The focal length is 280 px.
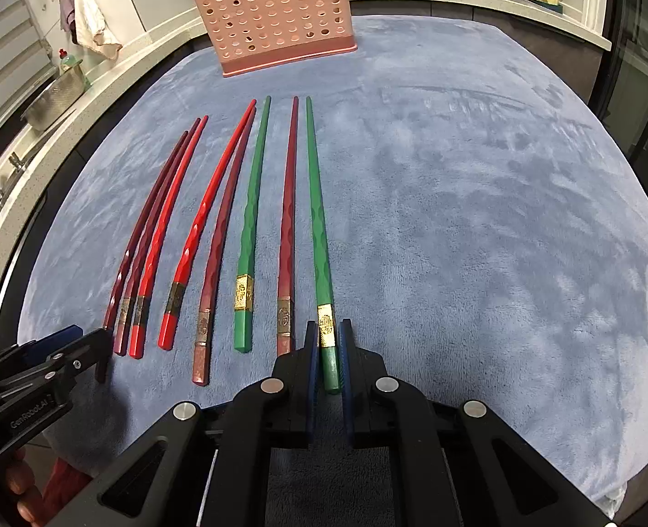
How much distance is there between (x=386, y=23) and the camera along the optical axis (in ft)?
1.142

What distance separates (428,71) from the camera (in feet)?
0.769

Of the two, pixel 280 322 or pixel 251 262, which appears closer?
pixel 280 322

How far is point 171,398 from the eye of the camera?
125mm

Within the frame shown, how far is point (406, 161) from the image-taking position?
172 millimetres

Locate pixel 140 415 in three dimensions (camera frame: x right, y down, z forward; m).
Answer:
(-0.107, 0.088, 0.122)

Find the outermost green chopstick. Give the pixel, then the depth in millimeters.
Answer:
[317,228], 156 millimeters

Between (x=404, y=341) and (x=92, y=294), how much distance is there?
231 mm

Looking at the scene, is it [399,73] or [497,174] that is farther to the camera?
[399,73]

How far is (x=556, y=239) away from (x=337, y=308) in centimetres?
13.5

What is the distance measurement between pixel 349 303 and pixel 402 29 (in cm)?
44.9

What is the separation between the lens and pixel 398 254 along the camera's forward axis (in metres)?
0.141

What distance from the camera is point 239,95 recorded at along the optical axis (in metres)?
0.268

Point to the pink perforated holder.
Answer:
(278,17)

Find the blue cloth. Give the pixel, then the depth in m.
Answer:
(488, 228), 0.138 m

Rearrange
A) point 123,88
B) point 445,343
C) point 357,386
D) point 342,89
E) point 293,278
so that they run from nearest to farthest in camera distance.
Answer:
1. point 357,386
2. point 445,343
3. point 293,278
4. point 342,89
5. point 123,88

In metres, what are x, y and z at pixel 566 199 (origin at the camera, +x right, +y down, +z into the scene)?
(0.163, -0.043, 0.136)

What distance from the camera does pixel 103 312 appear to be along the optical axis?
0.161 m

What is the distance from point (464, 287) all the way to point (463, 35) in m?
0.435

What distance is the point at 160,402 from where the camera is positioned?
124 millimetres
